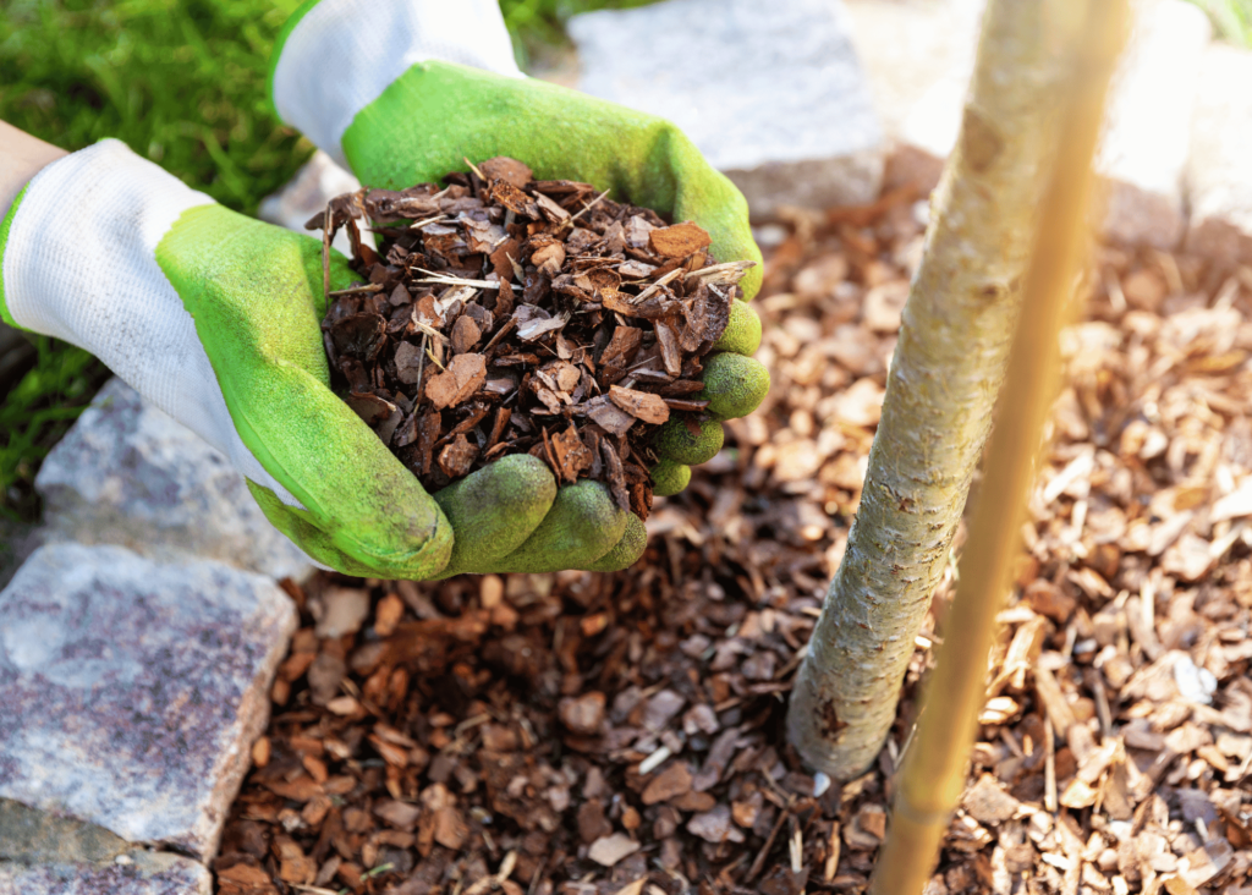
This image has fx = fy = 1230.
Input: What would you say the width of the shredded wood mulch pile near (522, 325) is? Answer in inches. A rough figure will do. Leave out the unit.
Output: 6
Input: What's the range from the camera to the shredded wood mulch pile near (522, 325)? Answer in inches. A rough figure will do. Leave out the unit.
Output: 18
